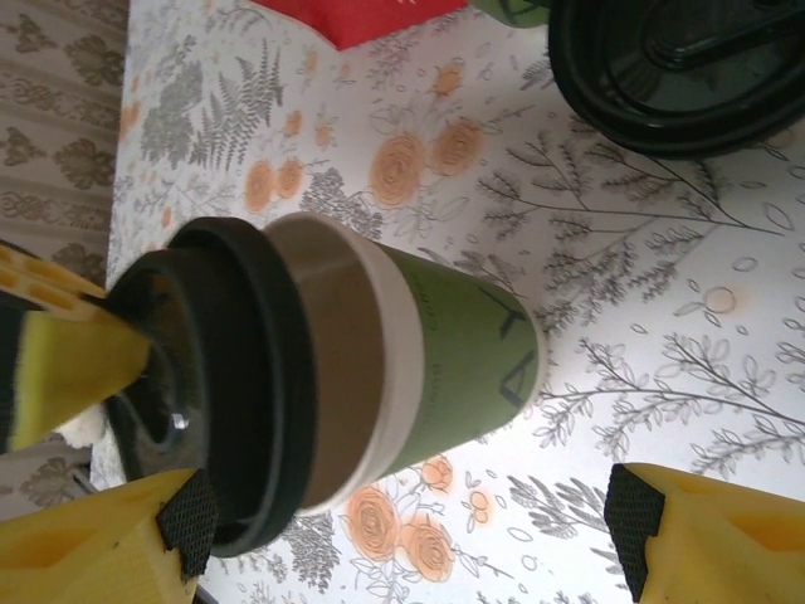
Query: Which side of the green paper cup near (x=432, y=357) is the inner side, facing the round black lid near (x=222, y=402), in the image, right or left?
Result: left
Query: In a swap of the green paper cup near (x=432, y=357) and the round black lid near (x=222, y=402), is the green paper cup near (x=432, y=357)'s trip across the image toward the right or left?
Result: left
